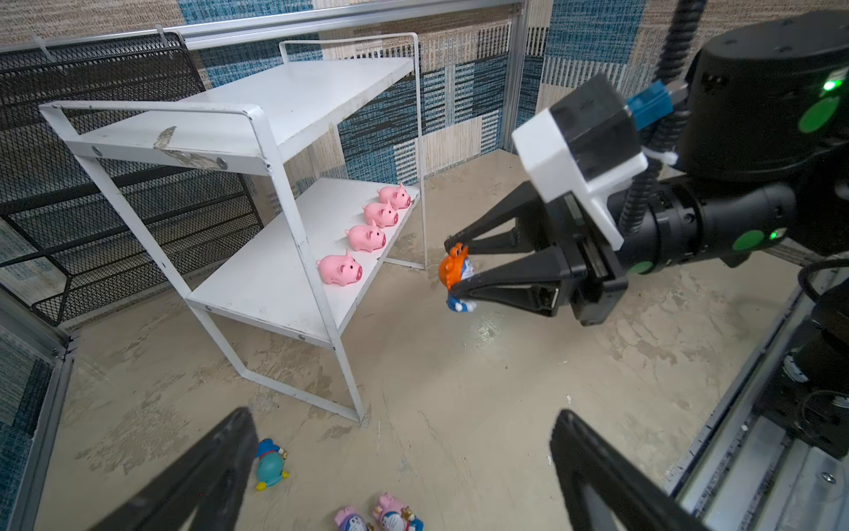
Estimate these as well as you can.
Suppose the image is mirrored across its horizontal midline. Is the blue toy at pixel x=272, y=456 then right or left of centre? left
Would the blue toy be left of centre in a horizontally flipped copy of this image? no
